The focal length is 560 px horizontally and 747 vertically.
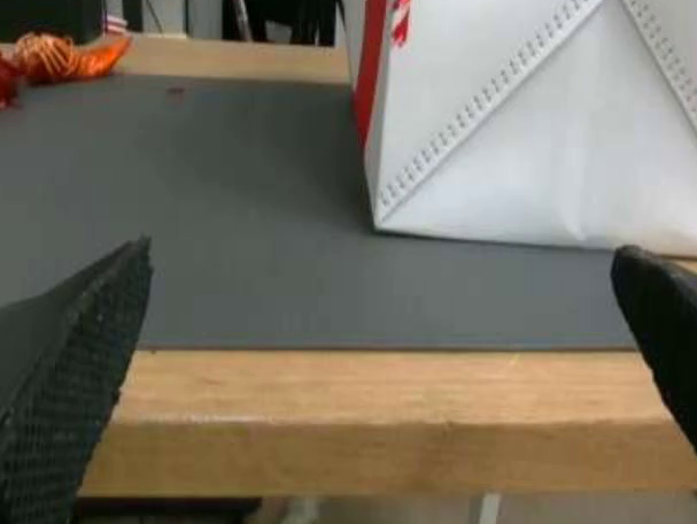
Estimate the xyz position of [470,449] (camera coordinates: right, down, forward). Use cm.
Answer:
(3.5, 4.1, 16.4)

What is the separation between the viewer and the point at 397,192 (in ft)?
0.833

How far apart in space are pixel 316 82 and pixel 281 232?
330 mm

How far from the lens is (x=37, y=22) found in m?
0.650

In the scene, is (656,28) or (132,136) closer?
(656,28)

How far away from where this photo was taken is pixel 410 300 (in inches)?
8.54

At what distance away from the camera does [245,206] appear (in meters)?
0.282

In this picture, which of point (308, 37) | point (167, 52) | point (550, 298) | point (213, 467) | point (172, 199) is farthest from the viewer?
point (308, 37)

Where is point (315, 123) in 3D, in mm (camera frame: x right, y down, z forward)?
(-25, -79, 419)

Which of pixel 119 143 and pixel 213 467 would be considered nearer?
pixel 213 467

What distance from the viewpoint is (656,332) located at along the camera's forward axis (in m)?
0.109

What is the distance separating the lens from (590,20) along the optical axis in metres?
0.237

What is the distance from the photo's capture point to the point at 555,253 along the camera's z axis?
25.8 centimetres

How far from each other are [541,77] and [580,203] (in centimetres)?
4.9

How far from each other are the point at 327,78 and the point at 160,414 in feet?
1.507

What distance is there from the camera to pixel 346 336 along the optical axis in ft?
0.636

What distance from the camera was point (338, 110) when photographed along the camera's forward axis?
45.5cm

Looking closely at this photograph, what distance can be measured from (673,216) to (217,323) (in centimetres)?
21.0

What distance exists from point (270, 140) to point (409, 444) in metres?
0.251

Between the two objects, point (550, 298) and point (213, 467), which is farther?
point (550, 298)

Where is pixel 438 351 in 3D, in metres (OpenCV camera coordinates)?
(0.030, 0.023, 0.191)

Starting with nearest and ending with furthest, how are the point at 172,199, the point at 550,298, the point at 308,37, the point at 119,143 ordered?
the point at 550,298, the point at 172,199, the point at 119,143, the point at 308,37

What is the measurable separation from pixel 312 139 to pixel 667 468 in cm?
26.8
